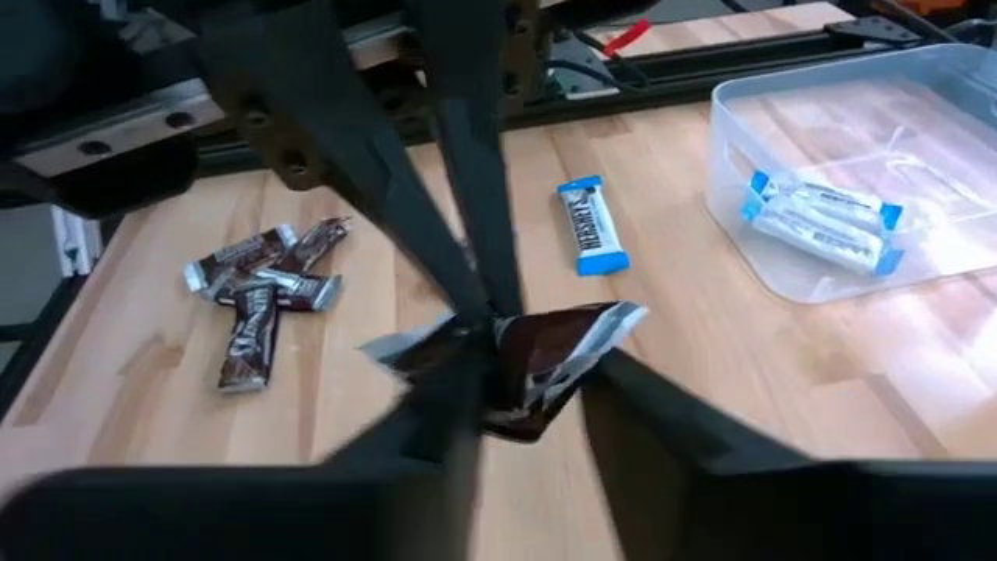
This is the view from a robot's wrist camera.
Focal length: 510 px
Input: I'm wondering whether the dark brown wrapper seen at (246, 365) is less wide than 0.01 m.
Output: no
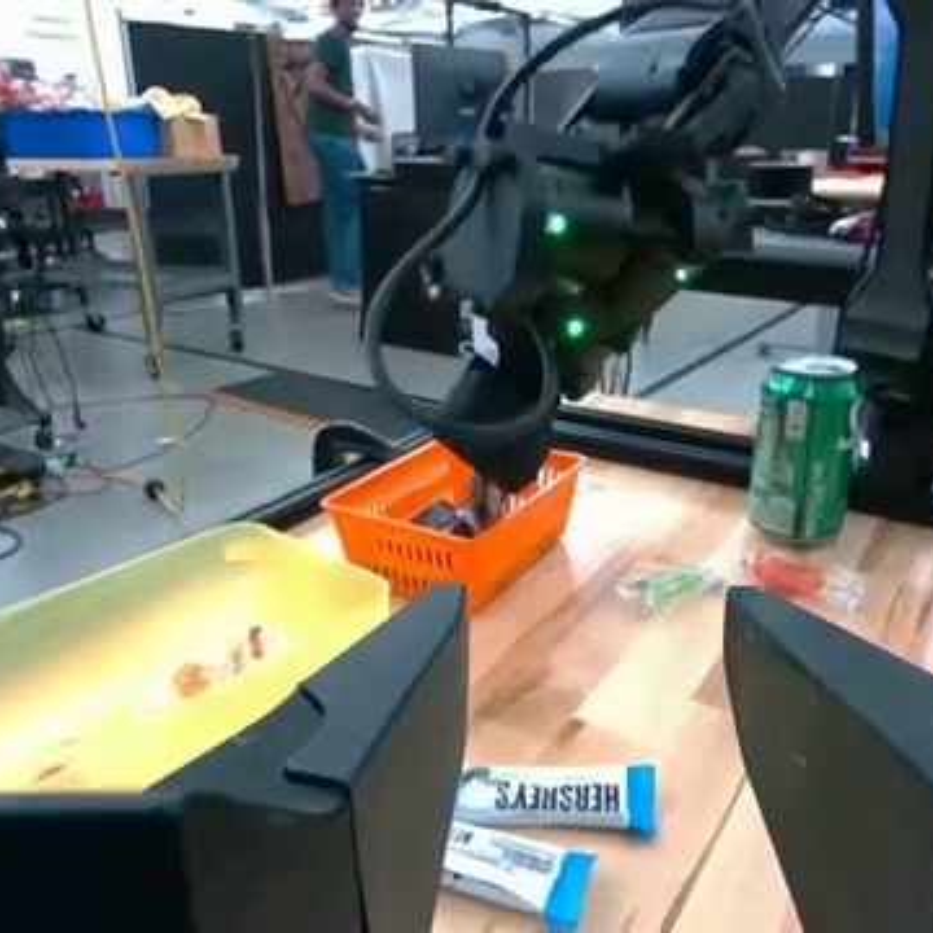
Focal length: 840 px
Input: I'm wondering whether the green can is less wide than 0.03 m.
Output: no
